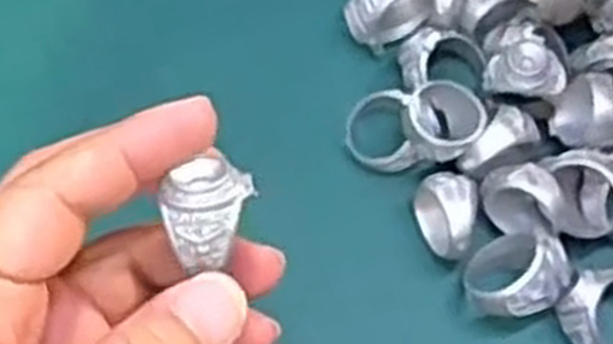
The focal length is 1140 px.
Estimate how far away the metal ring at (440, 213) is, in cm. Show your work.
Edge pixels: (446, 171), (446, 264)
Actual size ~ 2.8 cm
Size in the image = 264 - 171 = 93 px
Depth = focal length * actual size / size in the image = 1140 * 2.8 / 93 = 34.3 cm
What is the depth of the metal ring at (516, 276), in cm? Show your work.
Edge pixels: (461, 276), (572, 276)
Actual size ~ 3.3 cm
Size in the image = 572 - 461 = 111 px
Depth = focal length * actual size / size in the image = 1140 * 3.3 / 111 = 33.9 cm
